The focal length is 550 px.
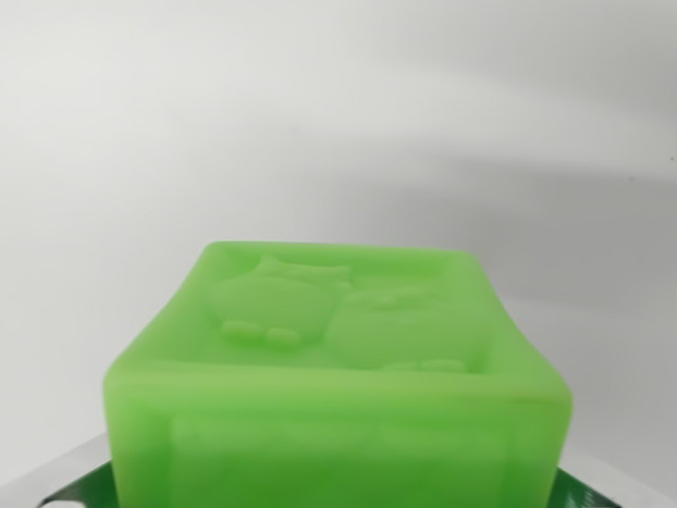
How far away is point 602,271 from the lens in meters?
0.248

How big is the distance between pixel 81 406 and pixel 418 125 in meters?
0.208

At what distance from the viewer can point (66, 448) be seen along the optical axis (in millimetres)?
279

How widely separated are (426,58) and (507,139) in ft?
0.159

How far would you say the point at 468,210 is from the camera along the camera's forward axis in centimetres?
24.2

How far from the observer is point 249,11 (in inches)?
8.71

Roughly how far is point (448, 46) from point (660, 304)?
0.494 ft

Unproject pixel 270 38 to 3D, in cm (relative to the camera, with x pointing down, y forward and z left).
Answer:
(-8.7, 22.4, 2.7)

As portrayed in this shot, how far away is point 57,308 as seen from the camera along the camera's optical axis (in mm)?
258

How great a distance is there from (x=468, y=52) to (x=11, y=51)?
18.6cm

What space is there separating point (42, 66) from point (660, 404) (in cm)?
31.6

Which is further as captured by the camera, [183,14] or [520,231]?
[520,231]

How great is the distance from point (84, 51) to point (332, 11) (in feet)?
0.335

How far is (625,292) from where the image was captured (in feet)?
0.822

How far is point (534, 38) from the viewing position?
0.728ft

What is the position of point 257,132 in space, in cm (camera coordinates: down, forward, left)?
(-5.2, 23.4, 3.4)

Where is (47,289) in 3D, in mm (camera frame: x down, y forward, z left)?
(16, 256, 133)

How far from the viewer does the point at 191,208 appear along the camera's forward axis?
0.244 metres

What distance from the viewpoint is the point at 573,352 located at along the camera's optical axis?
0.259 m
